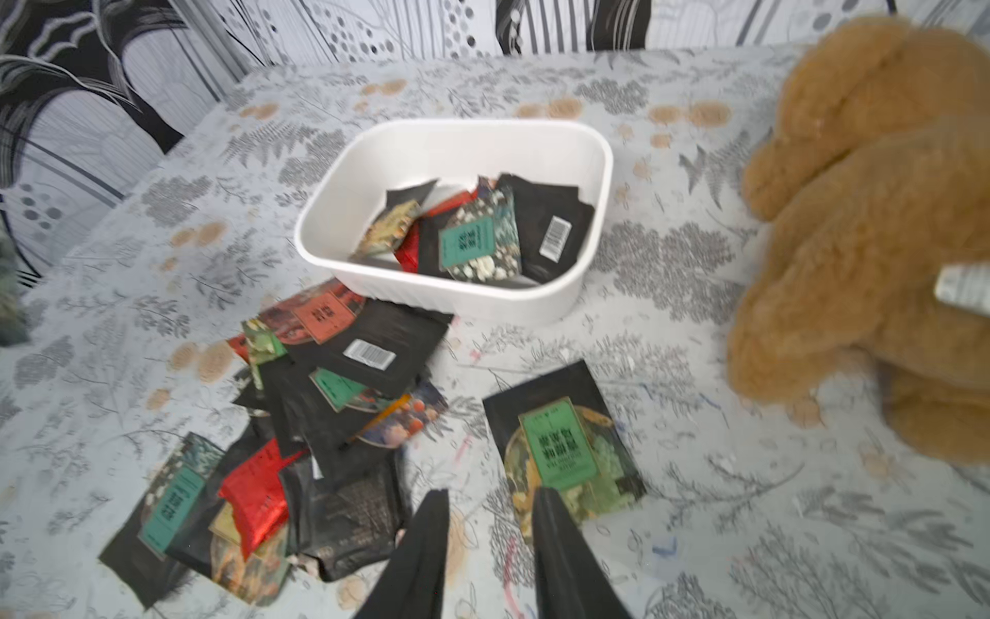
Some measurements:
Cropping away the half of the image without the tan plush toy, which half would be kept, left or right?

right

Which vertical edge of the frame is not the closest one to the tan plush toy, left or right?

left

